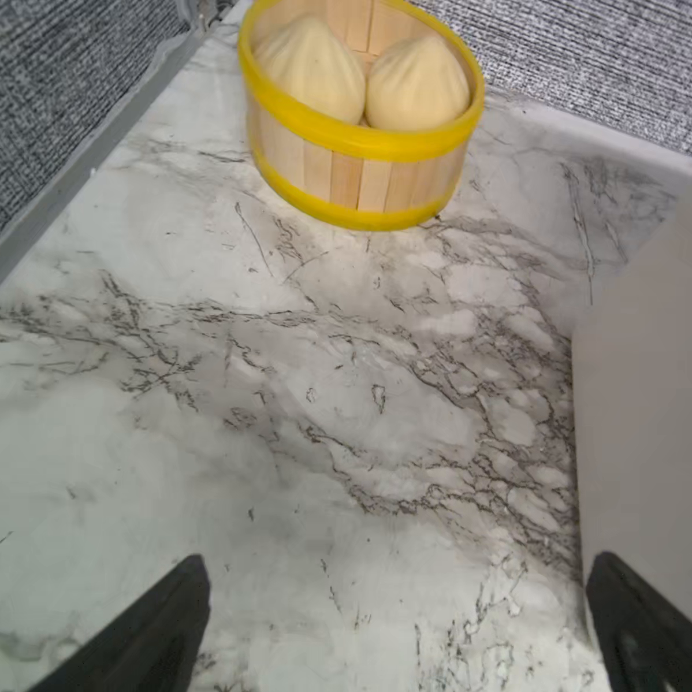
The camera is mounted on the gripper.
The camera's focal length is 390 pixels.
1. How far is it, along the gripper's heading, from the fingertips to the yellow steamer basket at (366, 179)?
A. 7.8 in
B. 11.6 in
A
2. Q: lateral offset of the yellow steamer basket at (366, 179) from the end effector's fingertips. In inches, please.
0.6 in left
